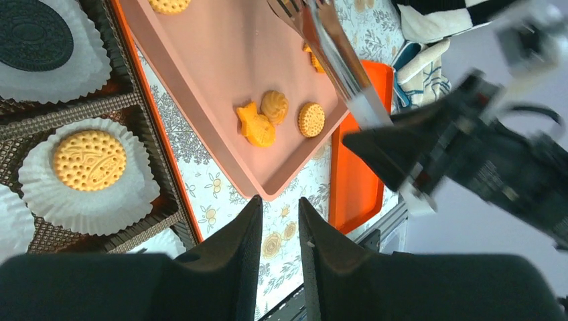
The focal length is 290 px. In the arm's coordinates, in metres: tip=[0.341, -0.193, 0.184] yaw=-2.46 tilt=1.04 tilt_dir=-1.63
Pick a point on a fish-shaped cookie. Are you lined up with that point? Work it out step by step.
Fish-shaped cookie: at (259, 130)
Going straight down, the gripper lands at: (164, 168)
Gap right in the picture: about 0.116 m
Gap up in the picture: about 0.024 m
Picture right, in the arm's axes = (cos(yaw), sin(yaw)) = (cos(-2.46), sin(-2.46)) = (-0.777, -0.630)
Picture up, in the arm's axes = (-sin(yaw), cos(yaw)) = (0.630, -0.777)
Move = gap right * picture right + gap up * picture up = 0.116 * (-0.777, -0.630) + 0.024 * (0.630, -0.777) = (-0.075, -0.092) m
Target = tip + move = (0.341, -0.193) + (-0.075, -0.092) = (0.266, -0.285) m
Length of the move = sqrt((-0.075)^2 + (-0.092)^2) = 0.119 m
Lined up (within 0.02 m)? 0.119 >= 0.02, so no
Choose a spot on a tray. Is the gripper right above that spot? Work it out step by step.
Tray: at (222, 49)
Going straight down, the gripper lands at: (164, 168)
Gap right in the picture: about 0.081 m
Gap up in the picture: about 0.107 m
Picture right, in the arm's axes = (cos(yaw), sin(yaw)) = (cos(-2.46), sin(-2.46)) = (-0.777, -0.630)
Picture up, in the arm's axes = (-sin(yaw), cos(yaw)) = (0.630, -0.777)
Move = gap right * picture right + gap up * picture up = 0.081 * (-0.777, -0.630) + 0.107 * (0.630, -0.777) = (0.004, -0.134) m
Target = tip + move = (0.341, -0.193) + (0.004, -0.134) = (0.345, -0.327) m
Length of the move = sqrt(0.004^2 + (-0.134)^2) = 0.134 m
Lined up (within 0.02 m)? 0.134 >= 0.02, so no
